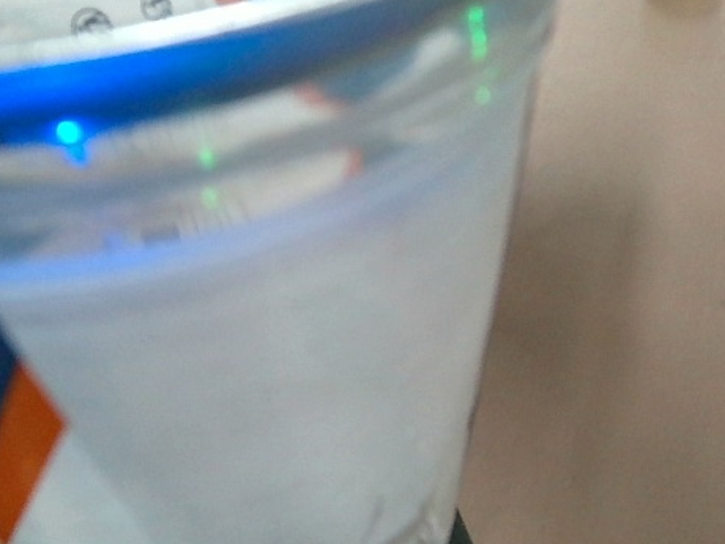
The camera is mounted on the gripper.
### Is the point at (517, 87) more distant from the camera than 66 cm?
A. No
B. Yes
A

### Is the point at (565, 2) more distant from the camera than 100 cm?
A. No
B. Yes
A

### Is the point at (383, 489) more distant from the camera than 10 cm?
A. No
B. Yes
A

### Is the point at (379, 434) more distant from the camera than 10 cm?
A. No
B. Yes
A

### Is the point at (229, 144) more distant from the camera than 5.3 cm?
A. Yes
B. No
A

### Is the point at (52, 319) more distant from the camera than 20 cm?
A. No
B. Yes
A

